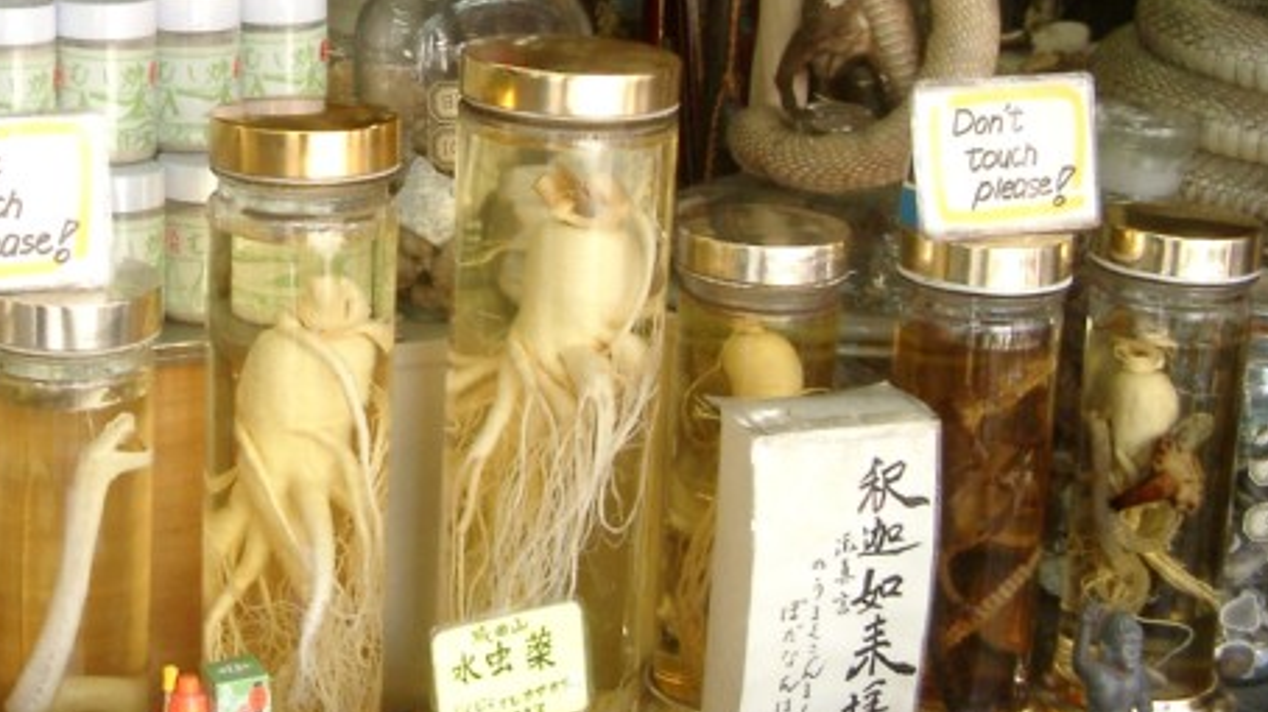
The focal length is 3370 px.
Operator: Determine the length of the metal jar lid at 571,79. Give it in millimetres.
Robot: Roughly 90 millimetres at its longest.
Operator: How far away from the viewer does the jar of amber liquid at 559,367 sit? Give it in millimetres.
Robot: The camera is 1371 millimetres from the jar of amber liquid at 559,367.
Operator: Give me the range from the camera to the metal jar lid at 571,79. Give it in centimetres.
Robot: 134.9 centimetres.
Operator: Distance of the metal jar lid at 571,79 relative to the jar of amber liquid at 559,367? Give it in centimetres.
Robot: About 11.9 centimetres, straight-line.
